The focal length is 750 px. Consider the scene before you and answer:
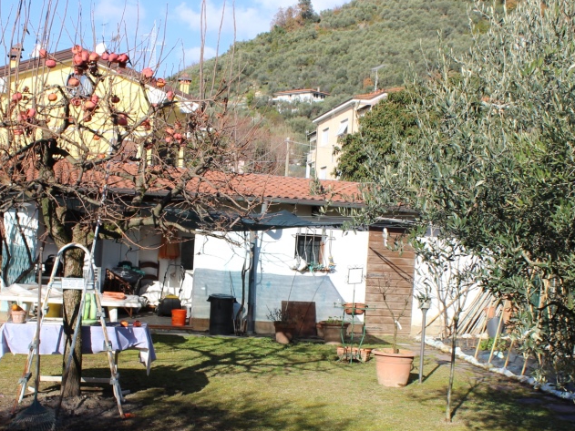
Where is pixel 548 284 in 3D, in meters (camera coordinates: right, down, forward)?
(1.60, 0.43, 4.57)

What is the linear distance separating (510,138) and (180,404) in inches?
192

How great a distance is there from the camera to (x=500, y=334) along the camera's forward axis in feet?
40.4

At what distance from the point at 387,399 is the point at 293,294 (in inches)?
258

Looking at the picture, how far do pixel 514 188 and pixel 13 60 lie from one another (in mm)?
6369

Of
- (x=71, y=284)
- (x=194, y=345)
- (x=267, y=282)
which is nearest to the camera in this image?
(x=71, y=284)

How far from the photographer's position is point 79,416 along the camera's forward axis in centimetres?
729

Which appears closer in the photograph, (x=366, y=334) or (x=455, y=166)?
(x=455, y=166)

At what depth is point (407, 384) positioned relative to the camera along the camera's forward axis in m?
10.3

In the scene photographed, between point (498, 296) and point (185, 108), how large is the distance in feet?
16.6

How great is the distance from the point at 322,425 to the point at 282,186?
10136 millimetres

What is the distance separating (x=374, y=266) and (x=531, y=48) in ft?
35.3

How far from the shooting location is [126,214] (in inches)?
349

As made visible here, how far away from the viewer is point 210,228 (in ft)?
33.5

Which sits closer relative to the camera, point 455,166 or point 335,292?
point 455,166

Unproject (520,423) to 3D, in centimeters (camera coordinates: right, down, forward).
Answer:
(263, 234, 829)

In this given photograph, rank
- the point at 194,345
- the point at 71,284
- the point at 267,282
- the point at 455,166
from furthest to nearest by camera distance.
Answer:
the point at 267,282 > the point at 194,345 > the point at 71,284 > the point at 455,166

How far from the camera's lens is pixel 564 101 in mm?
4421

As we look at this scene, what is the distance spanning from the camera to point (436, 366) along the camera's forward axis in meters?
12.0

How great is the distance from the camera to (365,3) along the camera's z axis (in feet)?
233

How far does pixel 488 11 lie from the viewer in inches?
241

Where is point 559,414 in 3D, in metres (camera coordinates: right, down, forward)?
(3.27, 2.39, 8.87)

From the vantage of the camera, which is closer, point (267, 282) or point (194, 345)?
point (194, 345)
